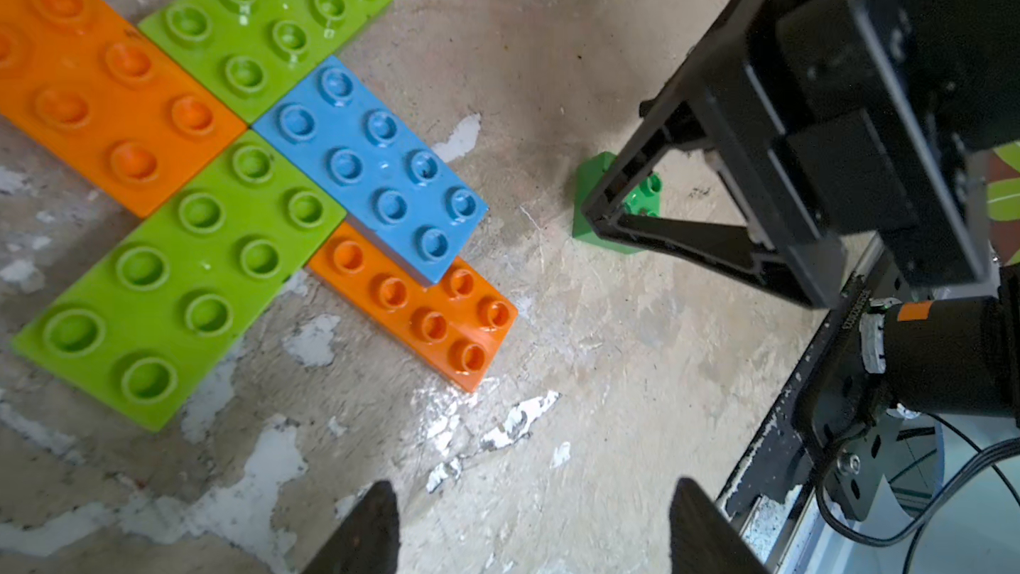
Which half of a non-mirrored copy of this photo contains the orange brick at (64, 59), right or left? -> Left.
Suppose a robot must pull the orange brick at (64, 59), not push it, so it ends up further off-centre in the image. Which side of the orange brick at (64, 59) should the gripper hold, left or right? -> Left.
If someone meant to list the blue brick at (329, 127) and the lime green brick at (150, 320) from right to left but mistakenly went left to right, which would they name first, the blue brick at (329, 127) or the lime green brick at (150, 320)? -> The lime green brick.
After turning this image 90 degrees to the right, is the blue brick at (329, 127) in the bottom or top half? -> Top.
